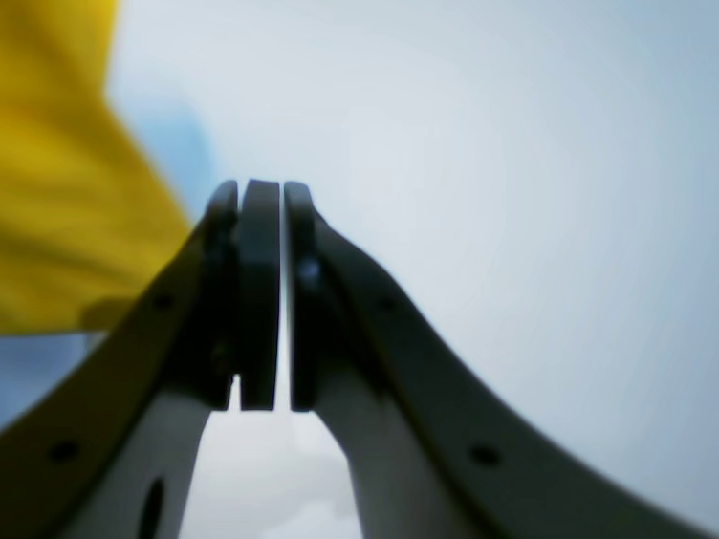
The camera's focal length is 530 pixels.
Q1. I'd like to know which is nearer the camera: the spot at (220, 94) or the spot at (565, 329).
A1. That's the spot at (220, 94).

Q2. Tell me the distance from the viewpoint to the spot at (119, 126). [centimetres]
A2. Somewhere near 15.0cm.

Q3. Estimate depth: the spot at (676, 453). [centimetres]
A3. The depth is 27.4cm.

Q4. The spot at (493, 309): more than 50cm from the lens or not?
A4. No.

Q5. Quick one: the spot at (11, 301) or the spot at (518, 312), which is farther out from the camera?
A5. My answer is the spot at (518, 312).

